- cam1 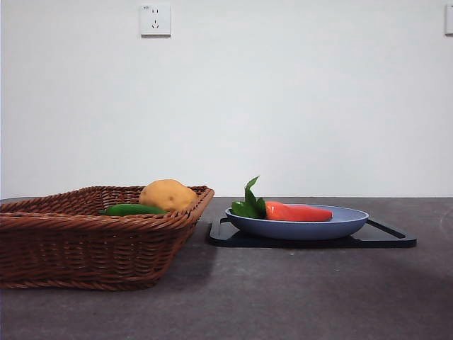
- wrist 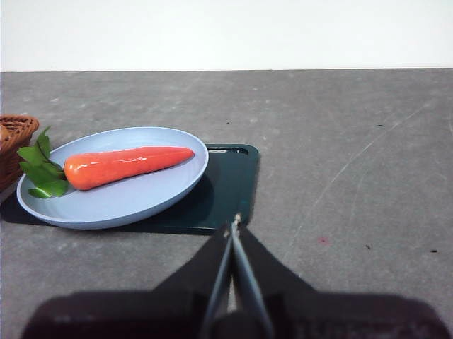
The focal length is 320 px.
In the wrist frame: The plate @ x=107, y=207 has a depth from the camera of 0.328m.
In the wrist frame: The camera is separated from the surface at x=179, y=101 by 0.597m.
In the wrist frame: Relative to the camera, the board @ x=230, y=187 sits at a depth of 0.355m.
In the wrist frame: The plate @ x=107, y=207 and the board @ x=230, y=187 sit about 0.131m from each other.
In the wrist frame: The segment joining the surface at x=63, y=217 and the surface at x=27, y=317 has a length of 0.101m.
